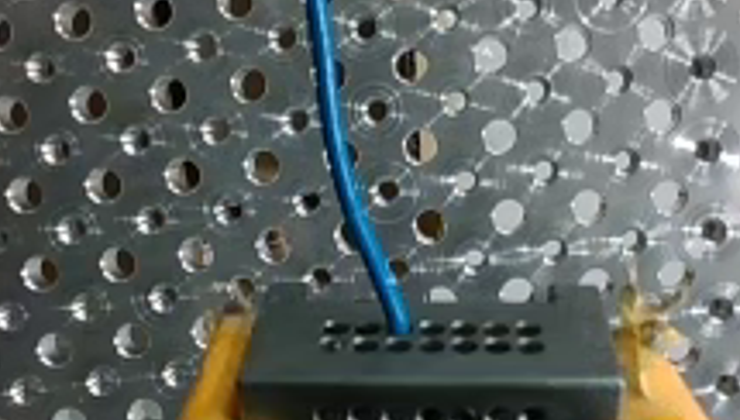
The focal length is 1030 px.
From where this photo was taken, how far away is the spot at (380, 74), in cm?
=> 27.5
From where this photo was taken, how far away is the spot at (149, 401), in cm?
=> 28.9
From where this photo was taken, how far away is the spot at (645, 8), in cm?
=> 26.7
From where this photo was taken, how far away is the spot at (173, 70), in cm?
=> 27.2
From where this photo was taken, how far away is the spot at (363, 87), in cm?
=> 27.6
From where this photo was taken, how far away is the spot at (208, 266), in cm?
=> 28.3
